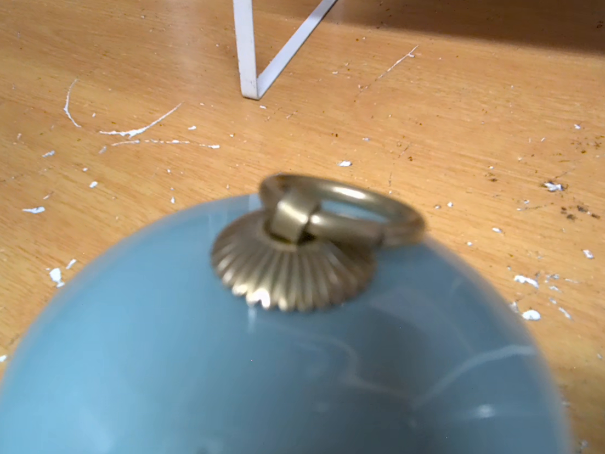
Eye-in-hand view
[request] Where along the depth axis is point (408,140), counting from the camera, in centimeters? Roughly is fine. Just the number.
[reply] 22
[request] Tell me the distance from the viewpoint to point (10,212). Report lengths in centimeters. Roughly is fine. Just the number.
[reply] 18
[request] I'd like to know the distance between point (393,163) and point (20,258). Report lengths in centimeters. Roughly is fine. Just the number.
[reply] 20
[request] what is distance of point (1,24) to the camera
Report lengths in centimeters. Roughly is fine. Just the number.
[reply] 33
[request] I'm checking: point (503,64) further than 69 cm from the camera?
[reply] No.
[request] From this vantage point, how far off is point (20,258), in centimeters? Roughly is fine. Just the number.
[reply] 16
